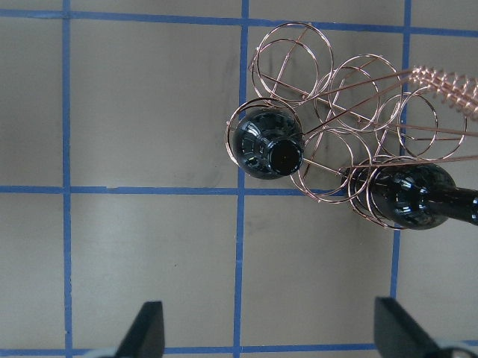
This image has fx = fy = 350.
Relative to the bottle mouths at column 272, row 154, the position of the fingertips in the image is lower.
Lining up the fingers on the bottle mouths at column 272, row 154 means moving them 1.0 cm right and 6.8 cm up.
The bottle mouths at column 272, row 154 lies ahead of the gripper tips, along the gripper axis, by 9.1 cm.
